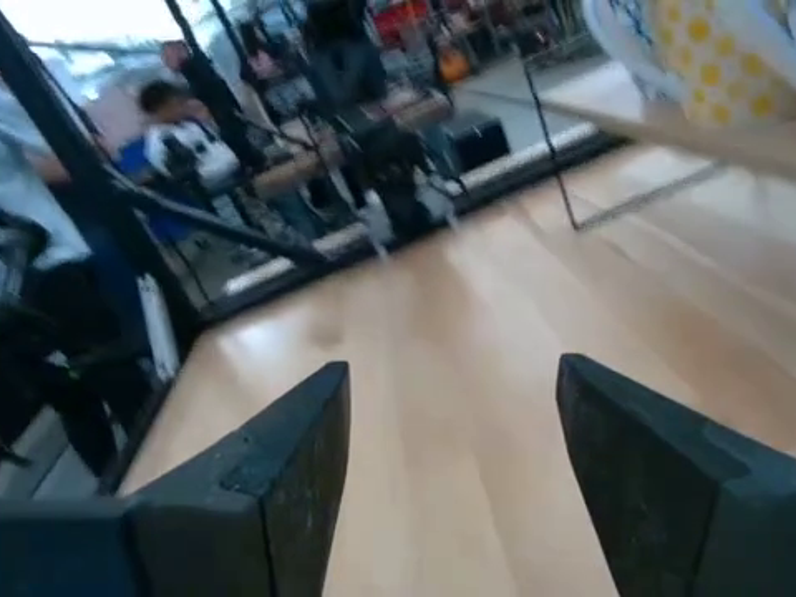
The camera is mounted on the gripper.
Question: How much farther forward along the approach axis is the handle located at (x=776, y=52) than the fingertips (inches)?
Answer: Around 4.8 inches.

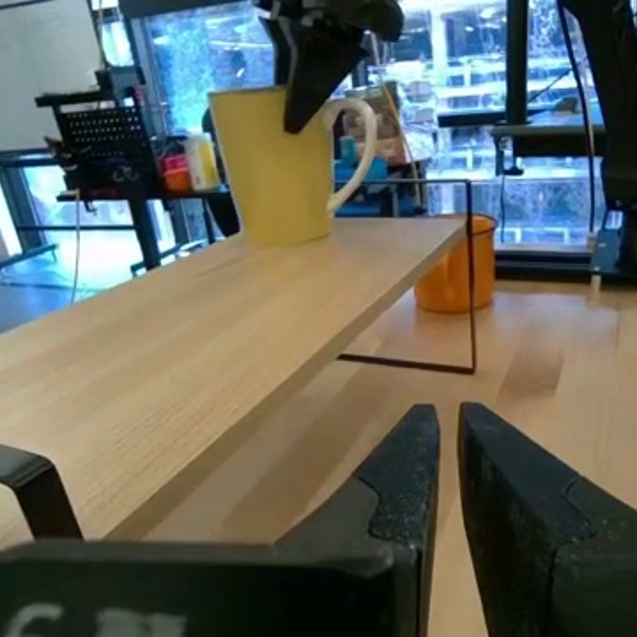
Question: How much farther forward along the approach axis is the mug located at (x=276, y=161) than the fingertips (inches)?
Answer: Around 14.1 inches.

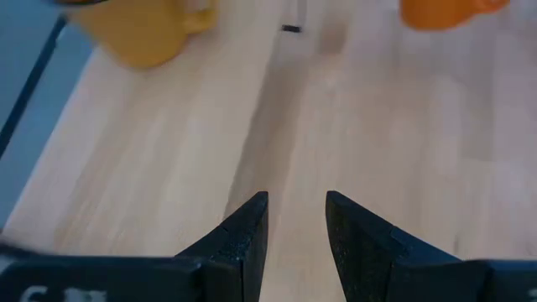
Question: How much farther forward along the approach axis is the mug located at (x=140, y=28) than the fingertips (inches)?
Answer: Around 6.6 inches.

